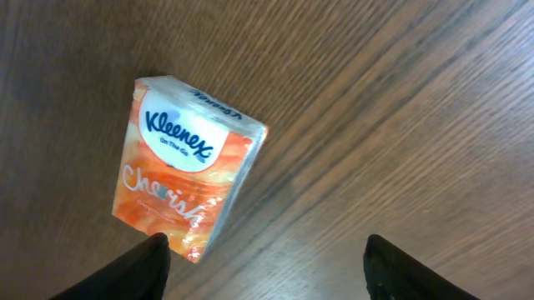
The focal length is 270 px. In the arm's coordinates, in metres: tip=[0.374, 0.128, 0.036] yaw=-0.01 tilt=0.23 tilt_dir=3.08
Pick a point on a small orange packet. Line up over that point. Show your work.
Small orange packet: pixel (193, 142)
Spot straight below the gripper: (286, 180)
Error right in the image ~ -0.032 m
Error up in the image ~ 0.030 m
Image right, in the arm's axes = (cos(yaw), sin(yaw)) = (cos(-0.01), sin(-0.01)) = (1.000, -0.010)
Image up, in the arm's axes = (-sin(yaw), cos(yaw)) = (0.010, 1.000)
Move = error right * image right + error up * image up = -0.032 * (1.000, -0.010) + 0.030 * (0.010, 1.000) = (-0.032, 0.030) m
Target = tip + move = (0.374, 0.128) + (-0.032, 0.030) = (0.342, 0.158) m
Distance to move = sqrt((-0.032)**2 + 0.030**2) = 0.044 m
Lined up to begin with (within 0.02 m)? 0.044 >= 0.02, so no
